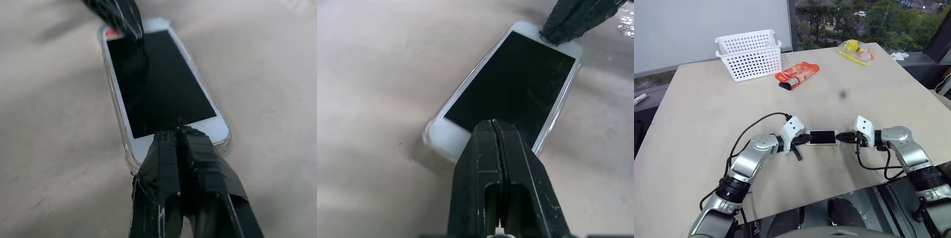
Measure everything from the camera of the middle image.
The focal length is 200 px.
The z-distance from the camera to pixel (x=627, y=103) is 13.2 centimeters.
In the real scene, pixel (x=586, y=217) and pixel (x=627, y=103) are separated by 8.6 centimeters, point to point.
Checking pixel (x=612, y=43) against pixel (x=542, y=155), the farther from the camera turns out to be pixel (x=612, y=43).
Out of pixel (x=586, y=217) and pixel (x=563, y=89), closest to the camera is pixel (x=586, y=217).
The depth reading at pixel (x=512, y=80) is 12.5 centimeters.
